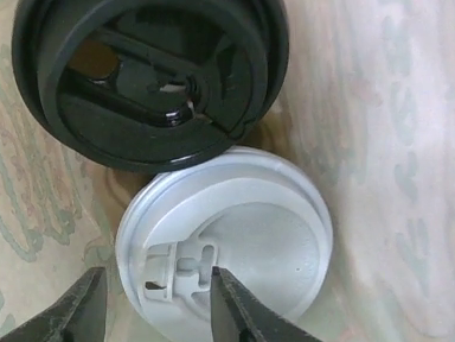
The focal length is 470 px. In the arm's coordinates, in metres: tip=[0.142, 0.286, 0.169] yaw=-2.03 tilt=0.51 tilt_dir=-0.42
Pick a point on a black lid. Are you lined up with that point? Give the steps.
Black lid: pixel (149, 42)
Spot straight below the gripper: (161, 244)
Offset right in the picture: about -0.002 m
Offset up in the picture: about 0.072 m
Picture right, in the arm's axes = (cos(yaw), sin(yaw)) = (cos(-2.03), sin(-2.03)) = (-0.443, -0.896)
Picture up, in the arm's axes = (-sin(yaw), cos(yaw)) = (0.896, -0.443)
Move = offset right * picture right + offset up * picture up = -0.002 * (-0.443, -0.896) + 0.072 * (0.896, -0.443) = (0.065, -0.030) m
Goal = tip + move = (0.142, 0.286) + (0.065, -0.030) = (0.207, 0.256) m
Distance to move = sqrt(0.065^2 + (-0.030)^2) = 0.072 m
Lined up (within 0.02 m)? 0.072 >= 0.02, so no
